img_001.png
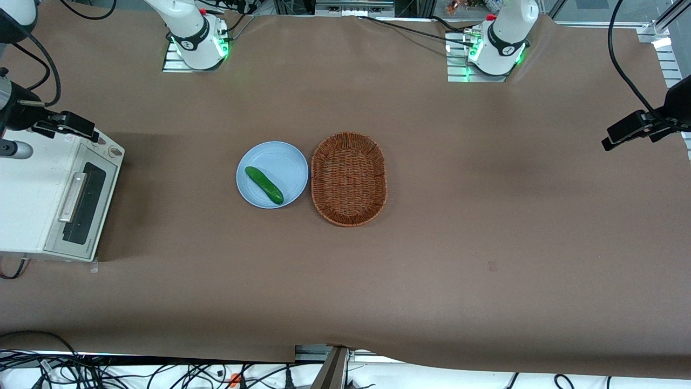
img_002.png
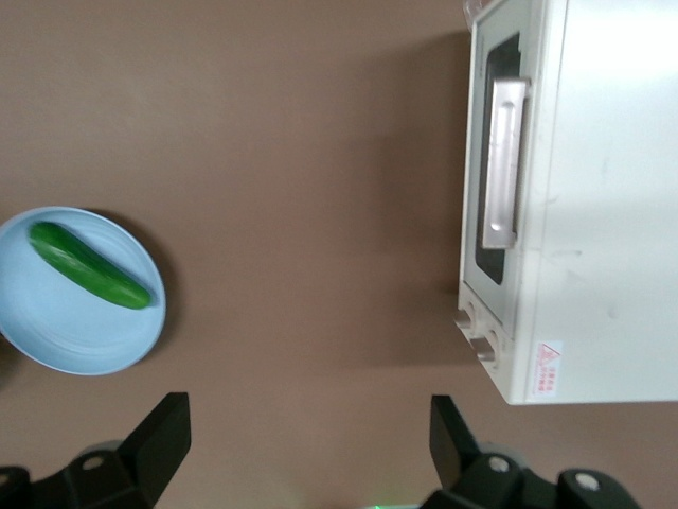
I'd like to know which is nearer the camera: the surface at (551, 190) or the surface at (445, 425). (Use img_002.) The surface at (445, 425).
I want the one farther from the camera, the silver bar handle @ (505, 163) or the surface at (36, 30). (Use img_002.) The surface at (36, 30).
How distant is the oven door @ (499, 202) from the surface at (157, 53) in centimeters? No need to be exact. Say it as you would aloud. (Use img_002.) Forty-two centimetres.
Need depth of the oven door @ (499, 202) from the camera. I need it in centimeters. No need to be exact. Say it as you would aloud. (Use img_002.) Thirty-three centimetres.
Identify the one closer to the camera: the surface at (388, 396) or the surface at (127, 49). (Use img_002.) The surface at (127, 49).
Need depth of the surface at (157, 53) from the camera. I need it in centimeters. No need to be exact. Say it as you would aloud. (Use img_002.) Forty-seven centimetres.
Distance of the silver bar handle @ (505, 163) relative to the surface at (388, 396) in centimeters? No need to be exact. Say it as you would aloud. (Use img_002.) Forty centimetres.
